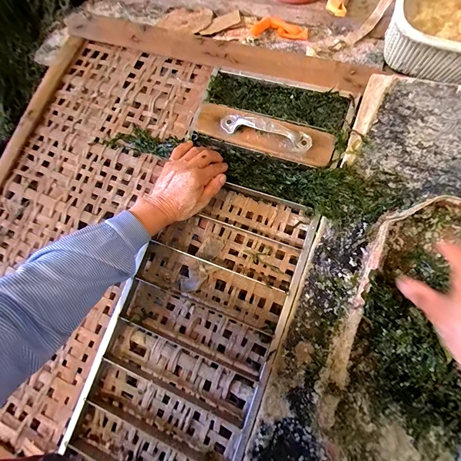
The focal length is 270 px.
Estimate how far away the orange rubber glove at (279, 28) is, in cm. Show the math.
Edges: (251, 27), (308, 30)
True span ≈ 11.5 cm
Apparent span = sqrt((308 - 251)^2 + (30 - 27)^2) = 57 px
Depth = focal length * true span / apparent span = 270 * 11.5 / 57 = 54.5 cm
